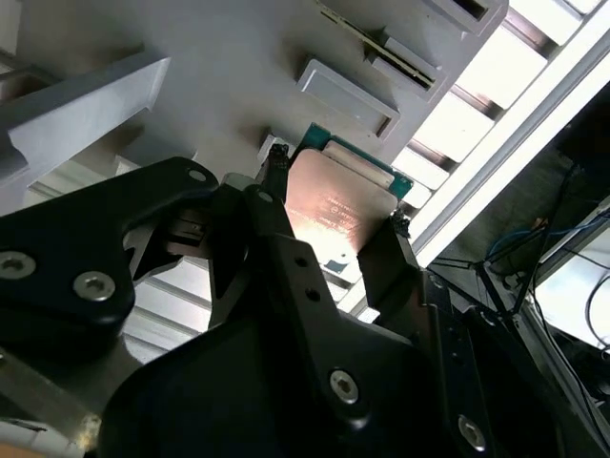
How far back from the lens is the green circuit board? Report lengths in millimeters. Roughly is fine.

about 133 millimetres

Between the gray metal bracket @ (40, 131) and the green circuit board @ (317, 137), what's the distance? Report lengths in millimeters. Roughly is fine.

about 91 millimetres

